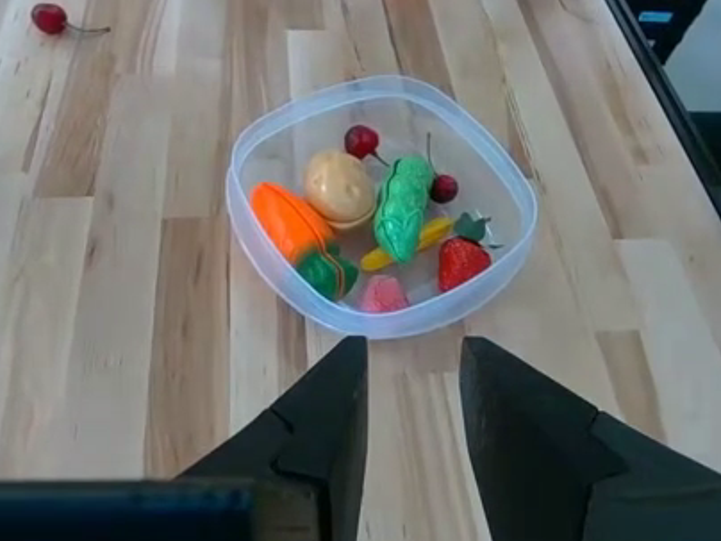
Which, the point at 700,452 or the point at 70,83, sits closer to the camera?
the point at 700,452

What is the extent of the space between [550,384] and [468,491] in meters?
0.249

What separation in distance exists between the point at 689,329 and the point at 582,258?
83mm

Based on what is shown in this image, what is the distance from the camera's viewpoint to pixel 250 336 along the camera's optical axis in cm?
34.3

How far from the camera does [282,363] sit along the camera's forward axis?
0.336m

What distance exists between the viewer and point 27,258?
1.160ft

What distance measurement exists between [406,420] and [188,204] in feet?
0.657

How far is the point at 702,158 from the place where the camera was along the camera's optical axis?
0.471 m

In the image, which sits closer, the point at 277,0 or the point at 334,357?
the point at 334,357

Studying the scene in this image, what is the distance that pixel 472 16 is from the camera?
0.540 meters

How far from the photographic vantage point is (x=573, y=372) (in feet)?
1.162

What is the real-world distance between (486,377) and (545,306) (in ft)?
1.006

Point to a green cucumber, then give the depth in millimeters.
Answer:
(404,208), 350 millimeters

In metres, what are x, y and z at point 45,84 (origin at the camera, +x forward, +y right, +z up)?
(0.431, -0.235, 0.138)

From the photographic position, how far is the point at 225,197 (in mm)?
393

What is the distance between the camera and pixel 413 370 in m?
0.343

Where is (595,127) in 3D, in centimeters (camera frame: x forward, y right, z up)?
(47.6, 19.6, 11.9)

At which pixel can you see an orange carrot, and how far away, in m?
(282, 222), 0.336 m

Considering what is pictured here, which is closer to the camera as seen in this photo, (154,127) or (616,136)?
(154,127)
